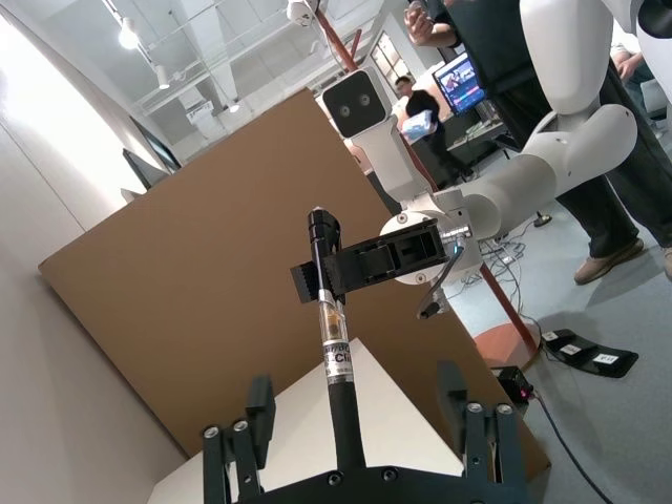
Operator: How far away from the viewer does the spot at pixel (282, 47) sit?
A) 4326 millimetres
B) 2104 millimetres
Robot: A
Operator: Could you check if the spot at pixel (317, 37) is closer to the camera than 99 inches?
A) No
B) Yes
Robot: A
